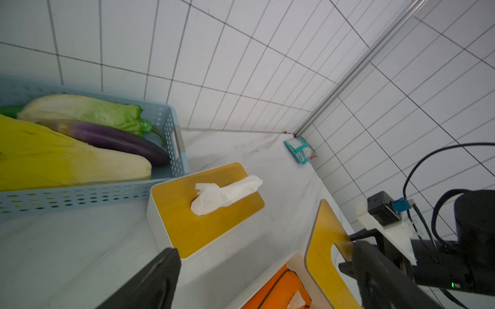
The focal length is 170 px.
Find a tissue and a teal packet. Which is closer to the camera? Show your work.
Tissue: at (214, 197), depth ~ 29.6 cm
Teal packet: at (298, 145), depth ~ 81.6 cm
Depths: 29.6 < 81.6
Closer: tissue
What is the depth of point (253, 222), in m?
0.479
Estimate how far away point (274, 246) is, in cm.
47.1
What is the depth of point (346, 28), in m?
0.568
